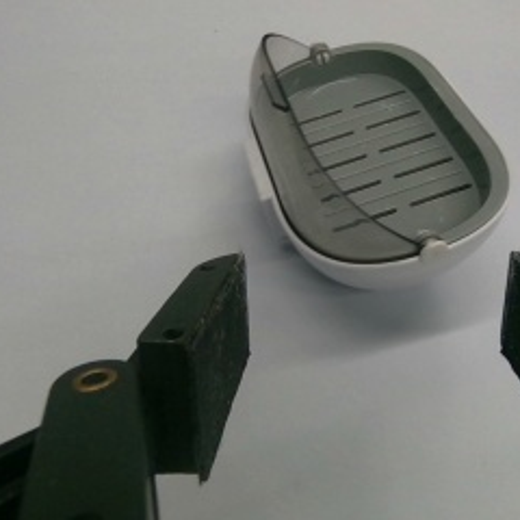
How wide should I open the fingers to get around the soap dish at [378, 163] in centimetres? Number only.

10.1

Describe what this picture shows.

A soap dish with a see-through flip lid and a slotted tray sits on a pale surface, with the dark jaws of a gripper in the foreground.

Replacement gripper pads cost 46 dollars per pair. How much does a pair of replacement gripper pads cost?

A pair of replacement gripper pads costs 46 dollars.

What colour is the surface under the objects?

Pale grey or off-white

